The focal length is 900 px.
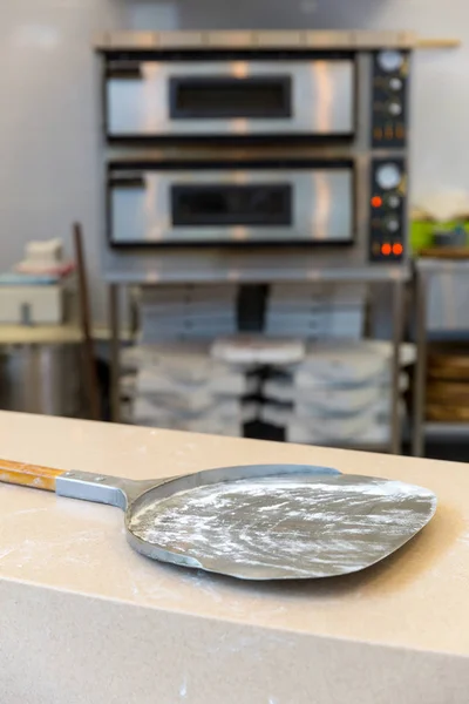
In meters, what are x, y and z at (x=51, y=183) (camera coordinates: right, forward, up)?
(-0.76, 3.70, 0.69)

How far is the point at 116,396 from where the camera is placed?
307 cm

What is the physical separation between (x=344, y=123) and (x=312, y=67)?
0.21 meters

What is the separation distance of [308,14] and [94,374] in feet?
5.41

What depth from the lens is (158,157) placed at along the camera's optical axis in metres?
2.98

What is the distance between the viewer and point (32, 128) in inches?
145

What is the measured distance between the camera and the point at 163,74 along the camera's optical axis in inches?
114

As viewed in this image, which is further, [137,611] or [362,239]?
[362,239]

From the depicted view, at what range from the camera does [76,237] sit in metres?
3.24

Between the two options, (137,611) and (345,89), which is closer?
(137,611)

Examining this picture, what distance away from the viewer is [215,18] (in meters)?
3.58

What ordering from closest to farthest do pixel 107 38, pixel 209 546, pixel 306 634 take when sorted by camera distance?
pixel 306 634 < pixel 209 546 < pixel 107 38

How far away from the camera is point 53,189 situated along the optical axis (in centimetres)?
371

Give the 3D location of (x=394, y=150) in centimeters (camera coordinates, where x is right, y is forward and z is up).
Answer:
(53, 296, 66)

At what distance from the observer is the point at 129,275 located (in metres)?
3.00

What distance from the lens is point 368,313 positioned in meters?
3.69

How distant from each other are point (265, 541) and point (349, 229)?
237 centimetres

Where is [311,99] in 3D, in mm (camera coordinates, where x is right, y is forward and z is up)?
(250, 2926, 822)

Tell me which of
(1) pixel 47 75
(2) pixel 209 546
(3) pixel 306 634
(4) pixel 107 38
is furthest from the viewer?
(1) pixel 47 75

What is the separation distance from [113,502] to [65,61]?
10.4 feet

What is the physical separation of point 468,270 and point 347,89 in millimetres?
737

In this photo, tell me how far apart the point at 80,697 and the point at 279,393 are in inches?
95.6
